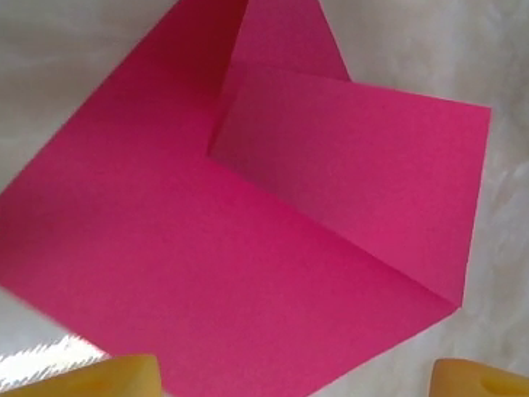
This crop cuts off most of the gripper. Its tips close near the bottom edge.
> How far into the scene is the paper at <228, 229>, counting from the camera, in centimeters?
14.3
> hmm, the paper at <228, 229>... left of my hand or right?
left
